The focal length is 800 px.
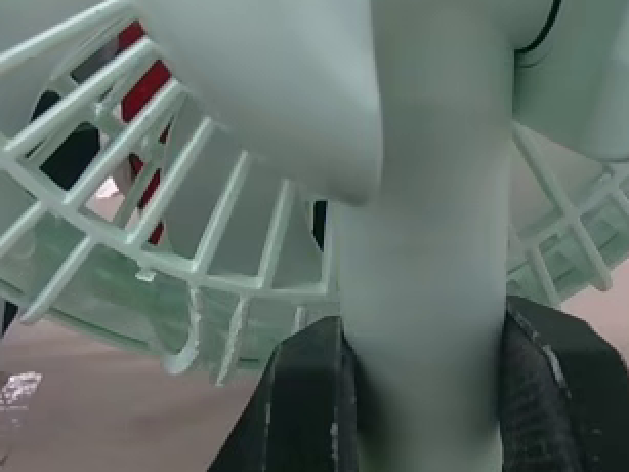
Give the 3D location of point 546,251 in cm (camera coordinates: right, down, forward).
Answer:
(3.2, 0.2, 11.1)

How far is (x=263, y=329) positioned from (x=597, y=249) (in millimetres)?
47

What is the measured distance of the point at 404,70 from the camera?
0.227 ft

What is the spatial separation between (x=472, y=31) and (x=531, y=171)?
3.8 centimetres

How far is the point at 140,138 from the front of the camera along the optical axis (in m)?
0.09

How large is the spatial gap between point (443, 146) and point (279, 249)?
30 mm

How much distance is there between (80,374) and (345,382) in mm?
246

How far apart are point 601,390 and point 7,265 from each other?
6.9 cm

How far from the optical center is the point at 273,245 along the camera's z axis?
95 mm

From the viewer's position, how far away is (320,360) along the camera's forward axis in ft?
0.25

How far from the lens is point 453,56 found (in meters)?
0.07

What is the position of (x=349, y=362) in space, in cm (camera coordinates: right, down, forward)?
(0.4, 1.3, 8.1)

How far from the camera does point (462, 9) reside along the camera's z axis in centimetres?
6.8

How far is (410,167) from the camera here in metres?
0.07

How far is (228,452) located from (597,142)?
41 mm

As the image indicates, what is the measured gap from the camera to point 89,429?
272 millimetres

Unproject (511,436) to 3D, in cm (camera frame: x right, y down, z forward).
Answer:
(2.1, 2.1, 8.2)

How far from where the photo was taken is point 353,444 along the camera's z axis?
6.9cm
